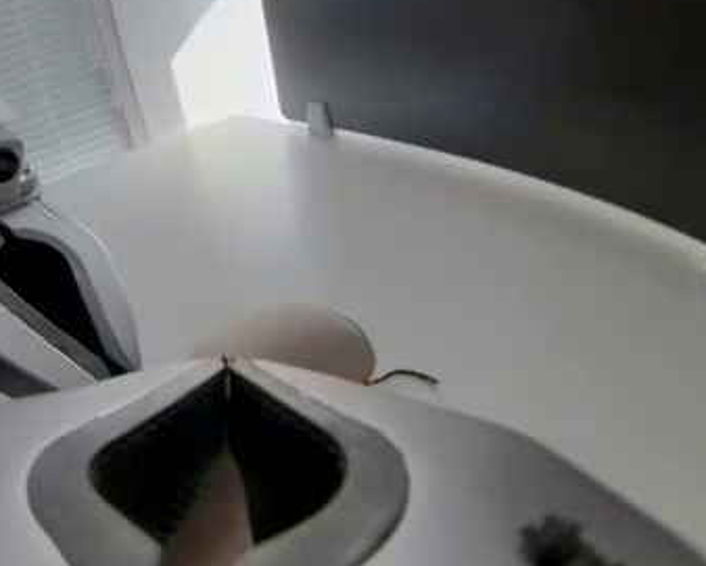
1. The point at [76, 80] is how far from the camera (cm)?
Looks like 37.0 cm.
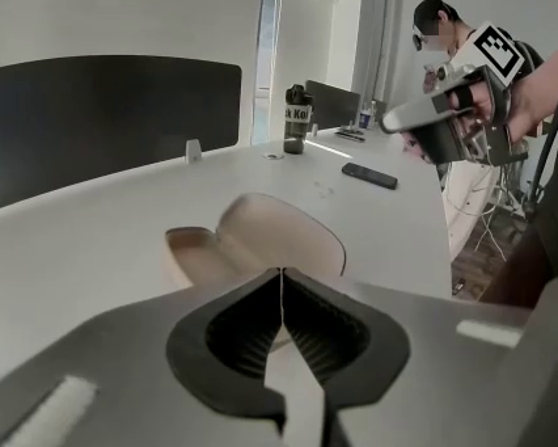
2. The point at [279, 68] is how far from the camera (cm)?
Looks like 79.2 cm.
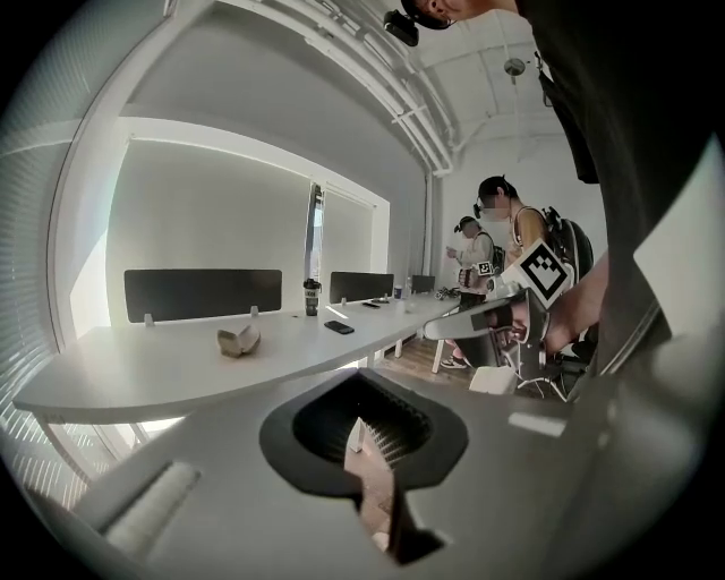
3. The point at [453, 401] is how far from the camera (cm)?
Looks like 6.1 cm.
